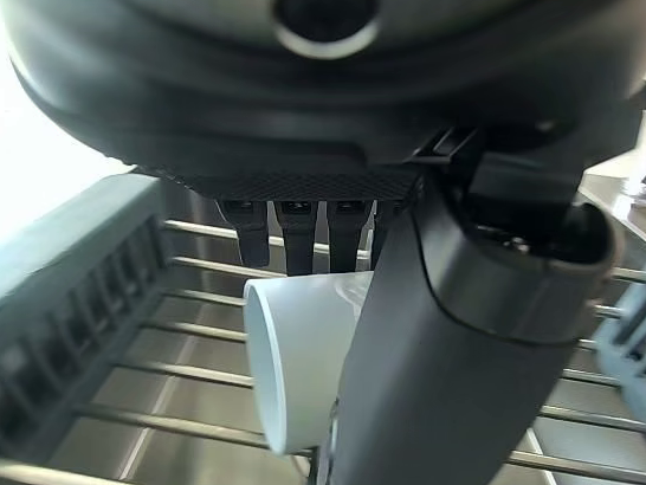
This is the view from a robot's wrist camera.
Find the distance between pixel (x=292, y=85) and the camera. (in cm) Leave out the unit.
4.9
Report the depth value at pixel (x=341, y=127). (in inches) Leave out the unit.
2.1
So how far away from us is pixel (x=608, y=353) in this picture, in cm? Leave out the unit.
24.8
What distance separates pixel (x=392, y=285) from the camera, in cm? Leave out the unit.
7.0
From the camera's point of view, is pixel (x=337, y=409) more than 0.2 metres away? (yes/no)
No.
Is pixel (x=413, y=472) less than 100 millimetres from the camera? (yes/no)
Yes.
